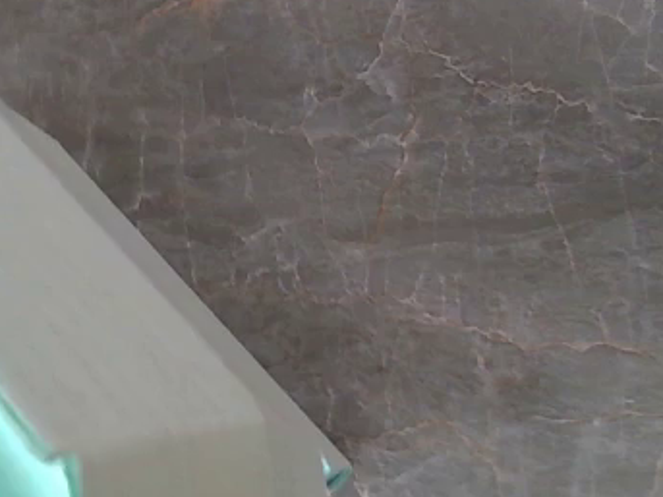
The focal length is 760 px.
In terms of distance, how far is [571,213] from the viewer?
0.22 metres

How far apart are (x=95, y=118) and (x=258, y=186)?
0.07 m

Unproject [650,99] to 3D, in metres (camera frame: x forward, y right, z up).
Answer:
(0.219, 0.086, 0.040)

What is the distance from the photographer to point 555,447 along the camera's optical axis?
207mm

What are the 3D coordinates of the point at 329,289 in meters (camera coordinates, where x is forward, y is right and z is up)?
(0.229, -0.001, -0.012)

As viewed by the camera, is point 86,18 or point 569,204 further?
point 86,18

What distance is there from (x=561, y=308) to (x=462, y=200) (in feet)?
0.13

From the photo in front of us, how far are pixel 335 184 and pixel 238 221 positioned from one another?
0.106ft

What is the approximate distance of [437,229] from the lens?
225 mm

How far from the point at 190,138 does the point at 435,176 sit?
0.08 metres

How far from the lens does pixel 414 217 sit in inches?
8.94

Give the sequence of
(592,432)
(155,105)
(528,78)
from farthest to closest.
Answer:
(155,105), (528,78), (592,432)

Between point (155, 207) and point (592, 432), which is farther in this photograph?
point (155, 207)

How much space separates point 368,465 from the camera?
0.711 feet

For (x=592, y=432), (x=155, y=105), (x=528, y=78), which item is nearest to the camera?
(x=592, y=432)

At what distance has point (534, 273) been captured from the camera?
217mm

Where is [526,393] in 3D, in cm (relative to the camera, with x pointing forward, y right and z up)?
(21.2, 5.3, -4.0)

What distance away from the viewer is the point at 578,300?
0.21 metres

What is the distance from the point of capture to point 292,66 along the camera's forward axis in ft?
0.80

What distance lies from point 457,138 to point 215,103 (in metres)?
0.08

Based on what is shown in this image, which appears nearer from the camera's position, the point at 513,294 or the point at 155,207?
the point at 513,294

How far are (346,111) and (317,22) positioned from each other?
32mm

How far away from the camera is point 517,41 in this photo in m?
0.23
